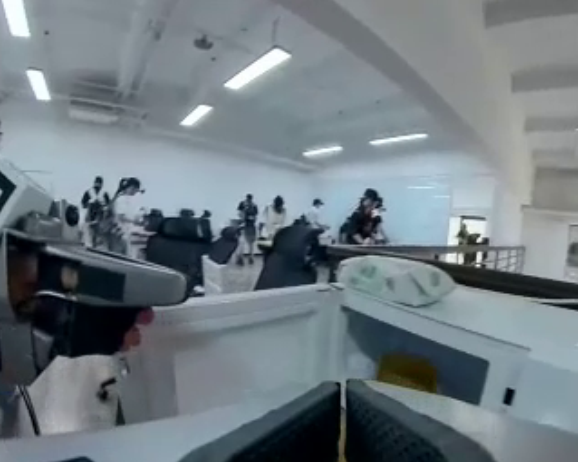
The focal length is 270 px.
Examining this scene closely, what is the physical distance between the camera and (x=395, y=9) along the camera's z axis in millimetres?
1375

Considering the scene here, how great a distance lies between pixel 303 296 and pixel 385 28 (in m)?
1.64

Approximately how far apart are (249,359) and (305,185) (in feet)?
18.89

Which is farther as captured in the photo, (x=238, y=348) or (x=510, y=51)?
(x=510, y=51)

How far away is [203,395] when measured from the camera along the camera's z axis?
359 millimetres

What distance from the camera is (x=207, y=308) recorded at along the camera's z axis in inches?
14.23

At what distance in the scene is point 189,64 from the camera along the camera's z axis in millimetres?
4034

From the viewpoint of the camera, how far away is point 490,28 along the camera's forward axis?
7.386ft

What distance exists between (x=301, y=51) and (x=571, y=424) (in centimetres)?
448.8

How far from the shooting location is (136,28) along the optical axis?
3.04m

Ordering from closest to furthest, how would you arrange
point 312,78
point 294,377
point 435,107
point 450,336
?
point 450,336
point 294,377
point 435,107
point 312,78

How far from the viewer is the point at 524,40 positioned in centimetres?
219.7

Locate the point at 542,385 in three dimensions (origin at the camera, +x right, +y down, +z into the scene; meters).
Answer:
(0.243, 0.154, 0.174)

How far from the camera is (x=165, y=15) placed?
2855 mm

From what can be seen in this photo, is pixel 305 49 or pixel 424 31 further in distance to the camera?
pixel 305 49

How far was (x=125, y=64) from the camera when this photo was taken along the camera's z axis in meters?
3.93

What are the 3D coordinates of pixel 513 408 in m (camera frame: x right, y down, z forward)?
(0.232, 0.193, 0.197)

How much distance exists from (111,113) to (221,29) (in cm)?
319.3

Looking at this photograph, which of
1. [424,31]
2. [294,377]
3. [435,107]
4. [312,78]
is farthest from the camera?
[312,78]

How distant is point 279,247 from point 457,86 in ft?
7.16

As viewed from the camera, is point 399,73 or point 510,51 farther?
point 510,51

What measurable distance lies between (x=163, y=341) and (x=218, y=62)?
469.2 centimetres

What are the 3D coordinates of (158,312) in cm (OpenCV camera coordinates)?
(-16.3, 9.8, 32.5)
